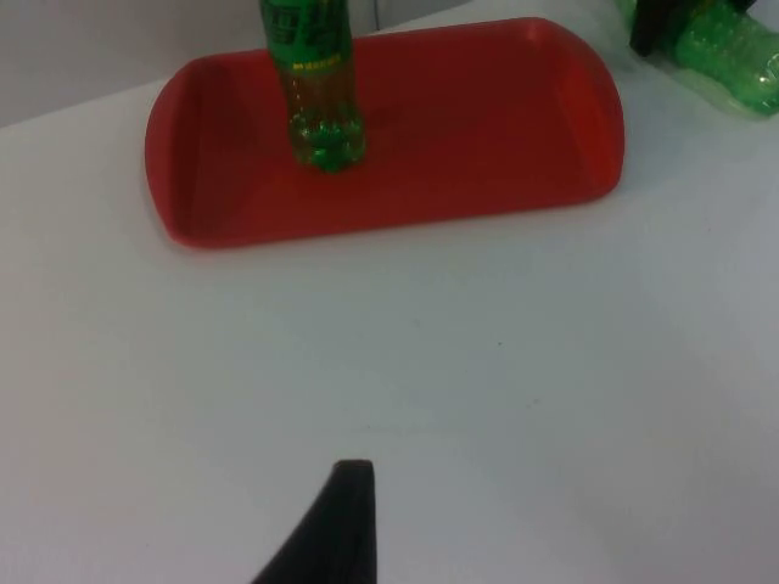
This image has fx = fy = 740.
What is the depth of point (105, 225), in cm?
59.5
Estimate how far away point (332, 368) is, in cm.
49.1
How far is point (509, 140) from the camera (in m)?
0.626
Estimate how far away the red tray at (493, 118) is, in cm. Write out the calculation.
True span ≈ 38.1 cm
Edges: (146, 161), (618, 101)
Span in pixels = √((618 − 146)² + (161 − 101)²) = 476 px
Depth = focal length × true span / span in pixels = 740 × 38.1 / 476 = 59.2 cm
